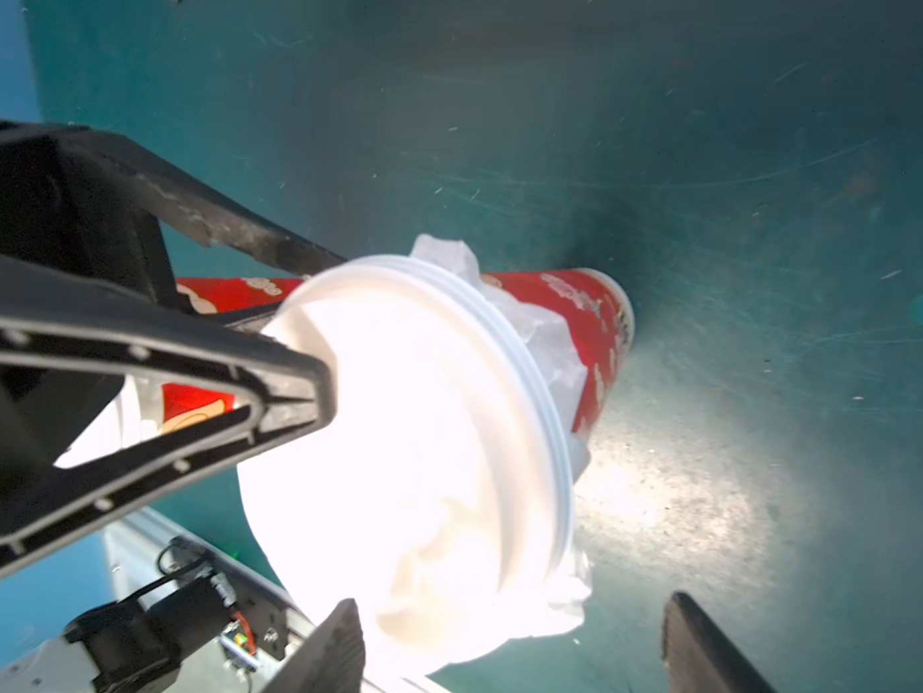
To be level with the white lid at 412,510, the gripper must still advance 2 cm.
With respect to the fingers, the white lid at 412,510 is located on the left.
